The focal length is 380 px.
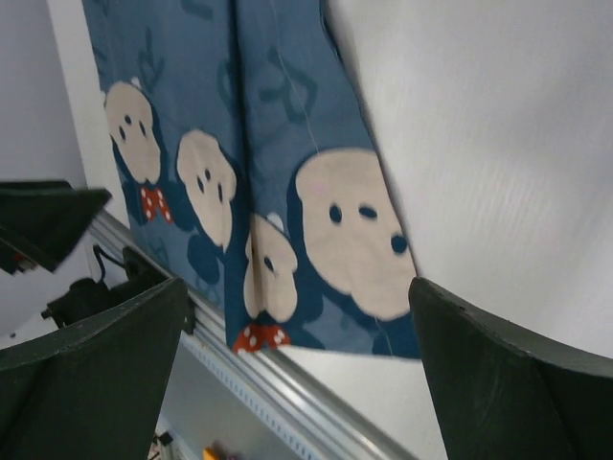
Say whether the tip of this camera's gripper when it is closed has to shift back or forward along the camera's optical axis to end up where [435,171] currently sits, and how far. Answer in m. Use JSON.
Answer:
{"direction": "forward", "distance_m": 0.089}

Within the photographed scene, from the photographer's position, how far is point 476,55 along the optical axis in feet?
0.657

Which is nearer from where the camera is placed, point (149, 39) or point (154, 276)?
point (149, 39)

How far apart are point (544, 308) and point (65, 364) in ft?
0.793

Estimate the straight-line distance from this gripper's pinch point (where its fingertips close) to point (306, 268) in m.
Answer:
0.203

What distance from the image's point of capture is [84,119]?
0.585 meters

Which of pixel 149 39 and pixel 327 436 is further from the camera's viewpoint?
pixel 327 436

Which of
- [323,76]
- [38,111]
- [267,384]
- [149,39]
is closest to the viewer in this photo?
[323,76]

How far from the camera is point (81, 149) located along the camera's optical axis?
641 millimetres

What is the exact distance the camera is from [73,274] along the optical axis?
0.823 m

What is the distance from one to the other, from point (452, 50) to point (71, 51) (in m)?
0.550

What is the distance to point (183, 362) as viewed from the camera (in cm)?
66.3

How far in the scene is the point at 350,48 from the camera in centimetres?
24.7

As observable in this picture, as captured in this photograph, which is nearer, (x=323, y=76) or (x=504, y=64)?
(x=504, y=64)

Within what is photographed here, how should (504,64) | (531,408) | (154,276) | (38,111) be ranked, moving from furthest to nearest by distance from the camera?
(38,111)
(154,276)
(504,64)
(531,408)

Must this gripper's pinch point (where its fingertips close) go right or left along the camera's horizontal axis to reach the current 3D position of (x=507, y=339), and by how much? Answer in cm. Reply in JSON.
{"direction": "right", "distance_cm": 5.1}

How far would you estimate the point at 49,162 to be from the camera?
69.1 cm

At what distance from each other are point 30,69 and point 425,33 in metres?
0.670

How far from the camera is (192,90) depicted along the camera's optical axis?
1.201ft

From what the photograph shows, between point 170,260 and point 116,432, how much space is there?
48.1 cm

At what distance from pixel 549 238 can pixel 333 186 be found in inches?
5.83

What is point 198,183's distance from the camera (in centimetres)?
42.3

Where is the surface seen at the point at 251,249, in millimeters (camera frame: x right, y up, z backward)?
(-56, -17, -381)

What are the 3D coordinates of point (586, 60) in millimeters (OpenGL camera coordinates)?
(130, 80, -172)

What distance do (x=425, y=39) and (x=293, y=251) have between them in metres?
0.207

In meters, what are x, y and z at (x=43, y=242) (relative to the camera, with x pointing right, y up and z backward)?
(-0.214, -0.008, -0.302)

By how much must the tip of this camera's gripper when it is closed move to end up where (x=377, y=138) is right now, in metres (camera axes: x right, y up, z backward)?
(0.053, 0.085, -0.107)
